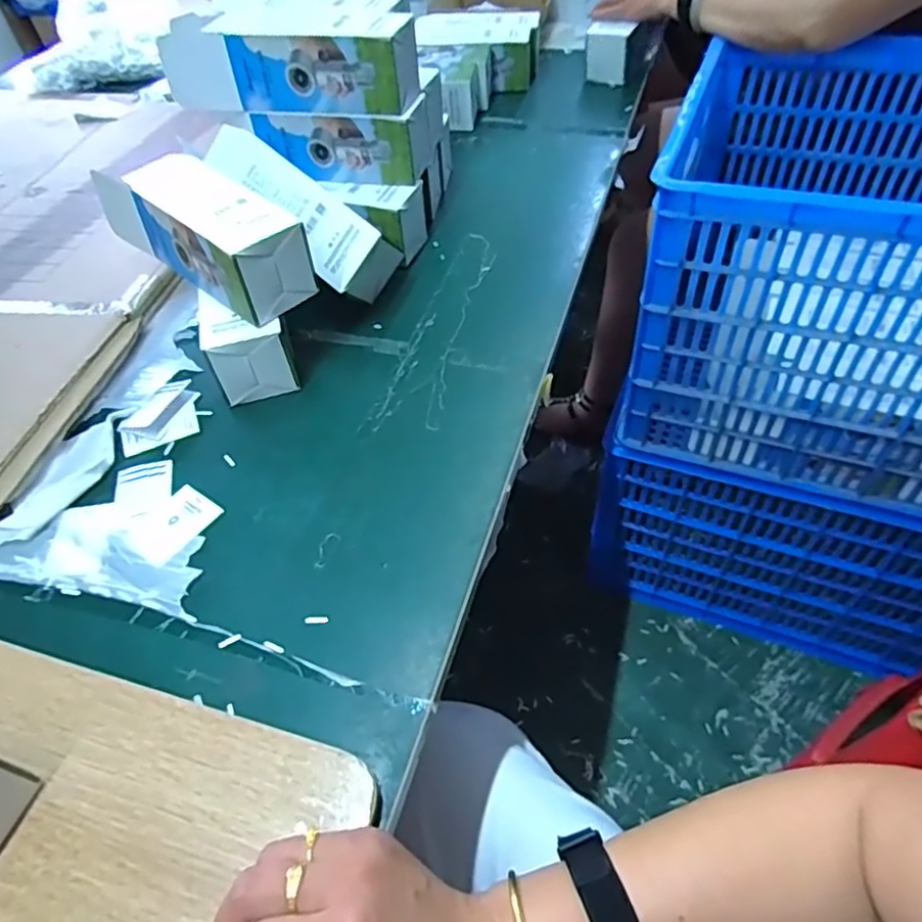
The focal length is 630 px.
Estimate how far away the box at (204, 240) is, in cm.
58.1
